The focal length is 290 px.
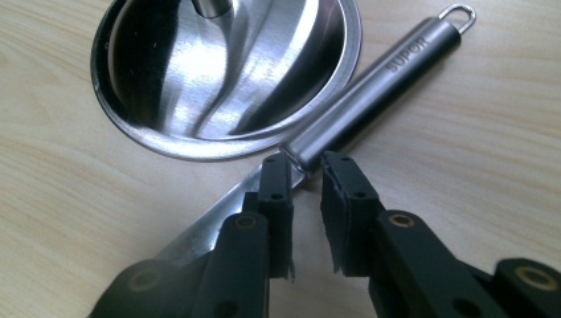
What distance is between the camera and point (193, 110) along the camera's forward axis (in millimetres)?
138

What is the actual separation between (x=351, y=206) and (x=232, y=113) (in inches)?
3.24

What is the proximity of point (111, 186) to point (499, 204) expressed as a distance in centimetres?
16.9

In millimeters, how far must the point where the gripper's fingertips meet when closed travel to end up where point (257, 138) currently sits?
32

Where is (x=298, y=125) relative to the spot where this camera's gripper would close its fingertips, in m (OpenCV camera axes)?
(0.000, -0.022, 0.019)

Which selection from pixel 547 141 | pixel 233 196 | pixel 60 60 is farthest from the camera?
pixel 60 60

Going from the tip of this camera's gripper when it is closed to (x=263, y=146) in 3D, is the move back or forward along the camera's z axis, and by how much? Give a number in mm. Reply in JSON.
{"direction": "forward", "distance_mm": 19}

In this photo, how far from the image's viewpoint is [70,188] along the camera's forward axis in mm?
134

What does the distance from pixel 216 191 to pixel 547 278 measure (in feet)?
0.356

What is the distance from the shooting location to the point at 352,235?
0.244 feet

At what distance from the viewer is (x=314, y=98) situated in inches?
5.33

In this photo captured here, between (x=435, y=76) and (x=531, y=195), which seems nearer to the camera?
(x=531, y=195)

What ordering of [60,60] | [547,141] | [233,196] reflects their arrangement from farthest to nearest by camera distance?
[60,60]
[547,141]
[233,196]

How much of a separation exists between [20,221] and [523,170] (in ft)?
0.735

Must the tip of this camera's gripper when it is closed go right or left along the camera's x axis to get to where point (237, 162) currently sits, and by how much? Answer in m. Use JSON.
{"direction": "left", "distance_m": 0.028}

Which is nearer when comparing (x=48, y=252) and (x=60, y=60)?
(x=48, y=252)

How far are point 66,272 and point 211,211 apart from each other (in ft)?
0.240

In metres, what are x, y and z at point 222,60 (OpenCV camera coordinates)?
(-0.029, -0.050, 0.145)

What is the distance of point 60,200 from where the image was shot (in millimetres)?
133

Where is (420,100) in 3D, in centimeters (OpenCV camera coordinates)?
(6.7, -2.8, 13.6)

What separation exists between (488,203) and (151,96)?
0.525ft

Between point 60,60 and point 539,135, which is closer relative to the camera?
point 539,135

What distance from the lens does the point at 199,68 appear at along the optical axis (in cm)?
14.5

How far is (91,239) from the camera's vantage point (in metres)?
0.126

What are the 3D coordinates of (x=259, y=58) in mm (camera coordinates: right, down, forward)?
(-10, -50, 144)

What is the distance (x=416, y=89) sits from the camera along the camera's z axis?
13.8 centimetres

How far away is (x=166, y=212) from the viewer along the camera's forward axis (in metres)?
0.127
